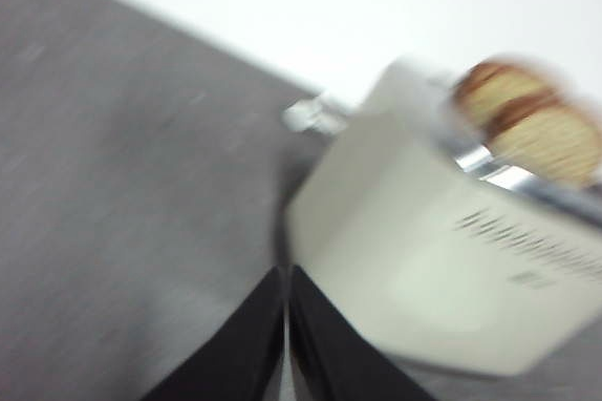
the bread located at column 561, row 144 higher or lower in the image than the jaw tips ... higher
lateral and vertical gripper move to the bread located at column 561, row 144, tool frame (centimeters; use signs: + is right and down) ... (+18.8, +3.2)
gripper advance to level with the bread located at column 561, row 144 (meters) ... 0.209
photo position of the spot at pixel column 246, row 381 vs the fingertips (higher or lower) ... lower
